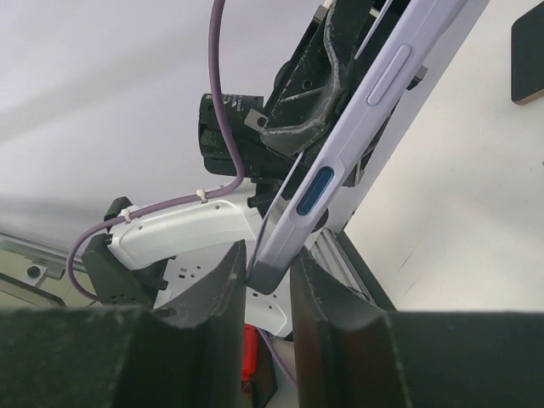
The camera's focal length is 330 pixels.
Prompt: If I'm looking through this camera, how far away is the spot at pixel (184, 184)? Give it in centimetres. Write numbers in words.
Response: seventy-two centimetres

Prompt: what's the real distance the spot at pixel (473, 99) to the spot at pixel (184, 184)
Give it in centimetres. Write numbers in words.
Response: fifty-six centimetres

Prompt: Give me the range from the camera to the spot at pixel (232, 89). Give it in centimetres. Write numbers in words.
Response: sixty-five centimetres

